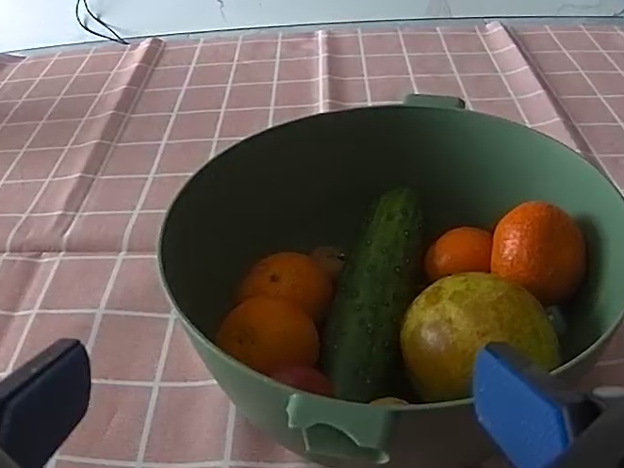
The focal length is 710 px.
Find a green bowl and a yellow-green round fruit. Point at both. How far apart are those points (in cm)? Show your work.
Green bowl: at (303, 183), depth ≈ 35.4 cm
Yellow-green round fruit: at (460, 314), depth ≈ 25.4 cm
Gap in the image plane ≈ 7.4 cm
Depth gap = 35.4 - 25.4 = 10.0 cm
Distance = sqrt(gap in the image plane^2 + depth gap^2) = sqrt(7.4^2 + 10.0^2) = 12.4 cm
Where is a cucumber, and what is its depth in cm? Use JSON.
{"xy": [381, 277], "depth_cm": 30.5}
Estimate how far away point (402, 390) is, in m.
0.272
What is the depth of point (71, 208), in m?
0.438
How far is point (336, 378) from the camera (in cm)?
26.6
